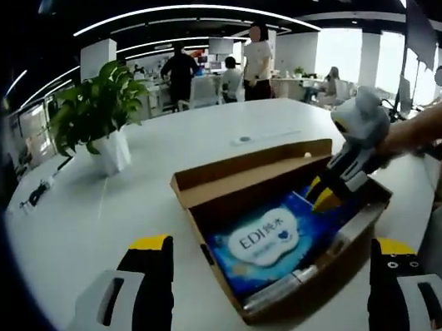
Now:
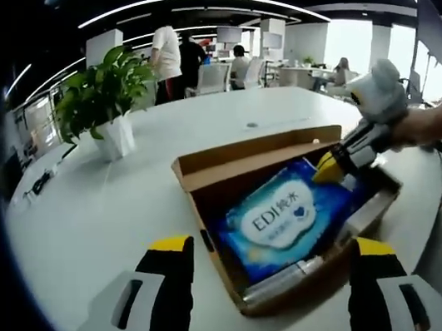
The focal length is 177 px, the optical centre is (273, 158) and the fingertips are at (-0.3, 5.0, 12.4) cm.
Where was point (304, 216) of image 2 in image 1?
[288, 239]
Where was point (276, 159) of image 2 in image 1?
[270, 174]
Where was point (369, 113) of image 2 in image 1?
[354, 138]
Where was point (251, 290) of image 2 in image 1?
[251, 300]
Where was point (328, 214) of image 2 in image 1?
[311, 237]
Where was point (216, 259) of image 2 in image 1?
[217, 272]
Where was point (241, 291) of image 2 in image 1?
[241, 301]
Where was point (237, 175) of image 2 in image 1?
[233, 192]
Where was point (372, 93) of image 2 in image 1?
[356, 120]
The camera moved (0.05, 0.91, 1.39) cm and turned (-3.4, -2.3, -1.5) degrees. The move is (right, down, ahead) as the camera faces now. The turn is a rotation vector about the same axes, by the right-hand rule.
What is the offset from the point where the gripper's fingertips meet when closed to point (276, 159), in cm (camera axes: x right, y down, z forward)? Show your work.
In image 1: (270, 174)
Lens distortion: small
Corrected for the turn = (270, 174) rotated by (3.4, 2.3, 1.5) degrees = (277, 163)
Disparity in y = 163 − 159 = 4 px, too small to triangulate
Depth ≈ 29.5 cm
Right of the camera = (x − centre x) × depth ÷ focal length = (276 − 273) × 29.5 ÷ 177 = 0.5 cm
Down from the camera = (y − centre y) × depth ÷ focal length = (159 − 158) × 29.5 ÷ 177 = 0.2 cm
From the fingertips = (right, down, depth) − fingertips = (0.5, 0.2, 29.5) − (-0.3, 5.0, 12.4) = (0.8, -4.8, 17.1) cm
Between the fingers? no
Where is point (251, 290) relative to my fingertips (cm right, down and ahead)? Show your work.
In image 1: (251, 300)
Lens distortion: too large to triangulate
Depth ≈ 15.6 cm
Right of the camera ≈ -2.4 cm
Down from the camera ≈ 14.9 cm
From the fingertips = (right, down, depth) − fingertips = (-2.4, 14.9, 15.6) − (-0.3, 5.0, 12.4) = (-2.1, 9.9, 3.2) cm
Between the fingers? no
